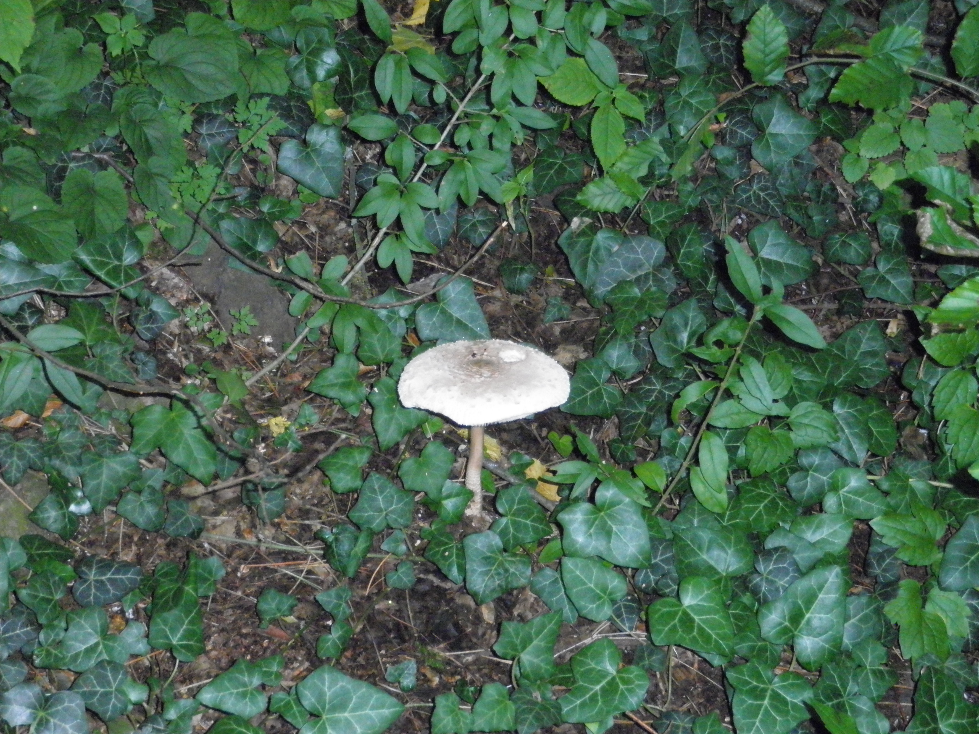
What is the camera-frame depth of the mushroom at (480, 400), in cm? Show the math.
Edge pixels: (567, 372), (465, 511)
True size across the line of sight: about 13.2 cm
Size in the image = sqrt((567 - 465)^2 + (511 - 372)^2) = 172 px
Focal length: about 2410 px
Depth = focal length * true size / size in the image = 2410 * 13.2 / 172 = 185.0 cm
